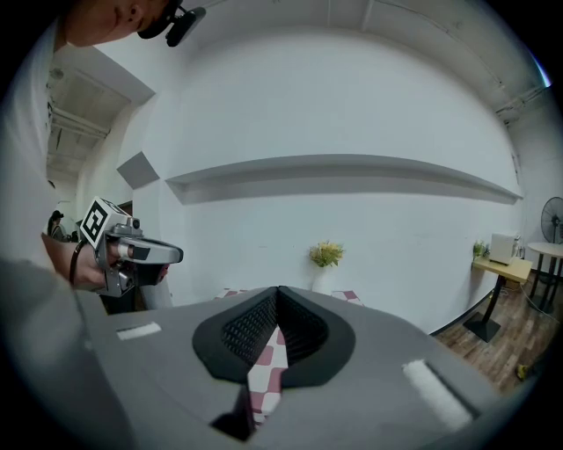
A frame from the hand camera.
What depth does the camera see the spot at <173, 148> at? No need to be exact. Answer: The spot at <173, 148> sits about 63 centimetres away.
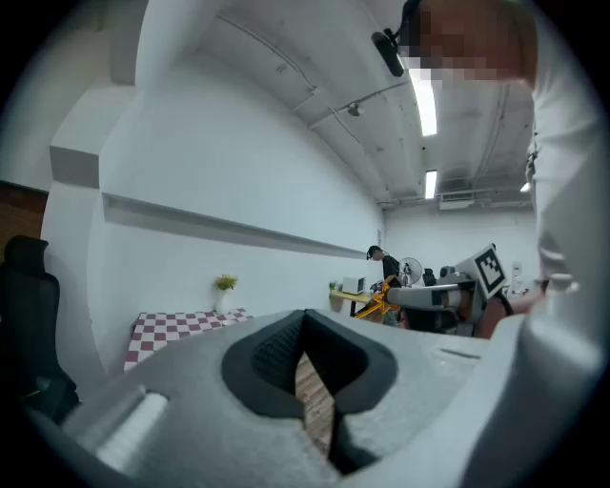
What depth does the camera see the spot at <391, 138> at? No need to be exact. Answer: The spot at <391, 138> sits about 199 centimetres away.
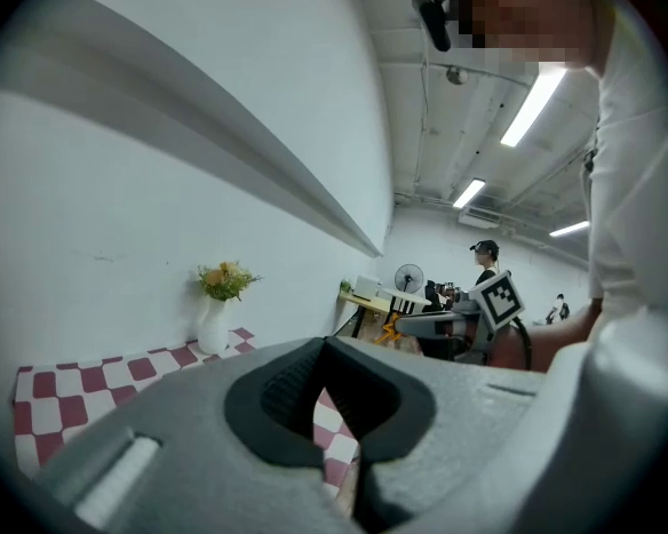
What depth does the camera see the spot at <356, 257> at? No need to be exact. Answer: The spot at <356, 257> sits about 246 centimetres away.
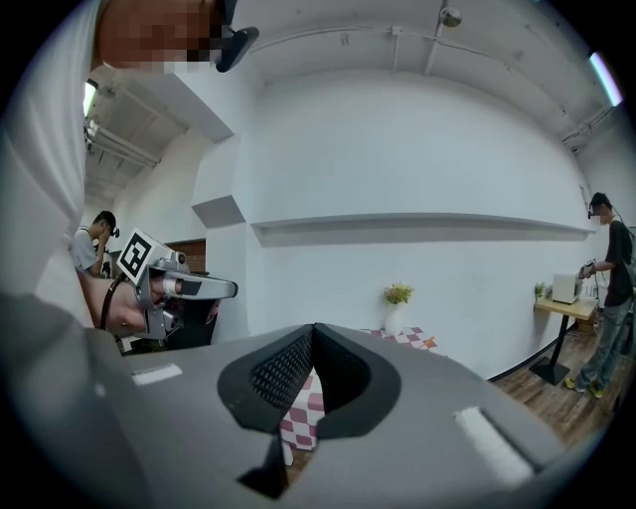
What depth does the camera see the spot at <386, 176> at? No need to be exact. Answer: The spot at <386, 176> sits about 79 centimetres away.
